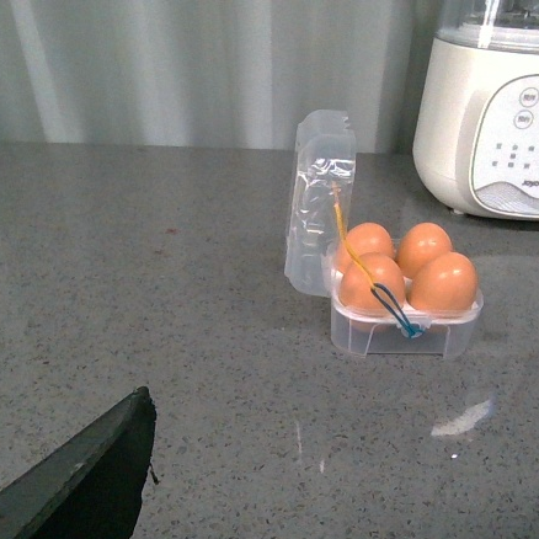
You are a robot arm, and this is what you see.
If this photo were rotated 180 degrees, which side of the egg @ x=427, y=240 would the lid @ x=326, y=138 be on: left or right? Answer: right
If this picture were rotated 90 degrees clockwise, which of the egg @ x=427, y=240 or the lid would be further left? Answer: the egg
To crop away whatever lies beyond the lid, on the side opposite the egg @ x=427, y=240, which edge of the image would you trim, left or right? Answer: left
